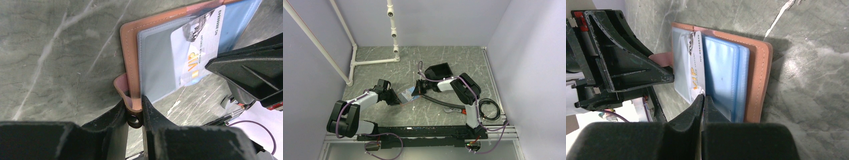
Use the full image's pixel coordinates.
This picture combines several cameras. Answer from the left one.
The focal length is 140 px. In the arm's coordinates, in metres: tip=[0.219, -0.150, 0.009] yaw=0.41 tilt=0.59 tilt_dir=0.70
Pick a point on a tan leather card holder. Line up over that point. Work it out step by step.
Tan leather card holder: at (128, 50)
Going straight down, the gripper lands at: (134, 97)
Gap right in the image ≈ -0.005 m
Gap up in the image ≈ 0.058 m
Image right, in the arm's axes = (cos(yaw), sin(yaw)) = (cos(0.41), sin(0.41)) = (0.917, 0.399)
Image up, in the arm's axes = (-sin(yaw), cos(yaw)) = (-0.399, 0.917)
Move = gap right × image right + gap up × image up = -0.005 × (0.917, 0.399) + 0.058 × (-0.399, 0.917) = (-0.028, 0.051) m
New position = tip + move = (0.219, -0.150) + (-0.028, 0.051) = (0.191, -0.099) m
Distance to move = √((-0.028)² + 0.051²) = 0.058 m
Lined up already (within 0.02 m)? 0.058 ≥ 0.02, so no
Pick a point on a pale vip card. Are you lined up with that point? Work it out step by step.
Pale vip card: at (197, 50)
Going straight down, the gripper lands at: (134, 97)
Gap right in the image ≈ 0.067 m
Gap up in the image ≈ 0.041 m
Image right, in the arm's axes = (cos(yaw), sin(yaw)) = (cos(0.41), sin(0.41)) = (0.917, 0.399)
Image up, in the arm's axes = (-sin(yaw), cos(yaw)) = (-0.399, 0.917)
Move = gap right × image right + gap up × image up = 0.067 × (0.917, 0.399) + 0.041 × (-0.399, 0.917) = (0.045, 0.064) m
New position = tip + move = (0.219, -0.150) + (0.045, 0.064) = (0.264, -0.086) m
Distance to move = √(0.045² + 0.064²) = 0.078 m
Lined up (within 0.02 m)? 0.078 ≥ 0.02, so no
